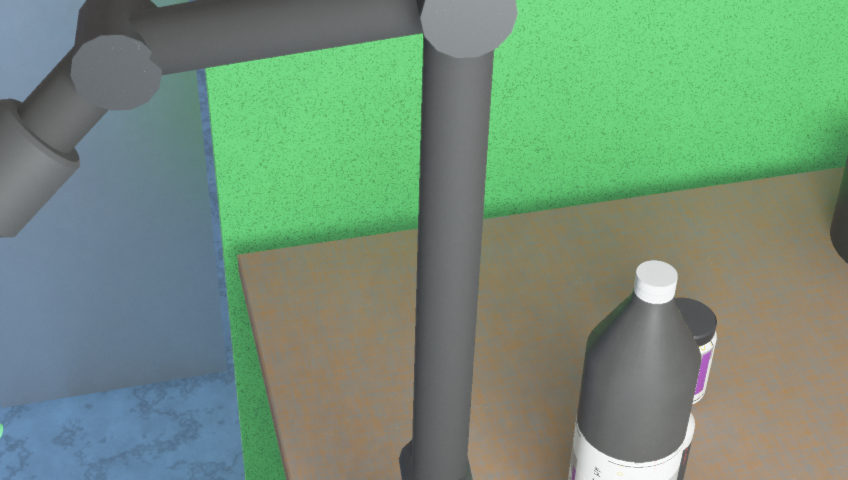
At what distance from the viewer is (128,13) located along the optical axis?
802 millimetres

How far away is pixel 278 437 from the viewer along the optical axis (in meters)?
1.27

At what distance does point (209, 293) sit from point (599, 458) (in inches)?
61.36

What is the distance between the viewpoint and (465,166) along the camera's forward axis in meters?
0.80

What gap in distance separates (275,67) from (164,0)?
0.79 m

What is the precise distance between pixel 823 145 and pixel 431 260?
95.7cm

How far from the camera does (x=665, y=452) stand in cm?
103.3

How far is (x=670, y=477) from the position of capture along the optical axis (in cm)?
106.3

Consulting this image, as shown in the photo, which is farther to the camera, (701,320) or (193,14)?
(701,320)

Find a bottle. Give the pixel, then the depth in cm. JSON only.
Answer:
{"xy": [637, 386], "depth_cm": 98.4}

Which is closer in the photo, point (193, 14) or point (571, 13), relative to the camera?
point (193, 14)

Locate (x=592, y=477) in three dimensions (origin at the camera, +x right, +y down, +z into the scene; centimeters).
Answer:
(13.5, 19.0, 106.3)

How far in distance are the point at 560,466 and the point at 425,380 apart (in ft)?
1.18

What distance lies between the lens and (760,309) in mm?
1408

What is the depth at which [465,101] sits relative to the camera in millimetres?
768

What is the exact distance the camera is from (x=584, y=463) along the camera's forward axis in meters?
1.06

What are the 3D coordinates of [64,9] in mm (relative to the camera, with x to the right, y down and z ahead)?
(-562, -360, 2074)

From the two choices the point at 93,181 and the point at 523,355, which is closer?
the point at 523,355
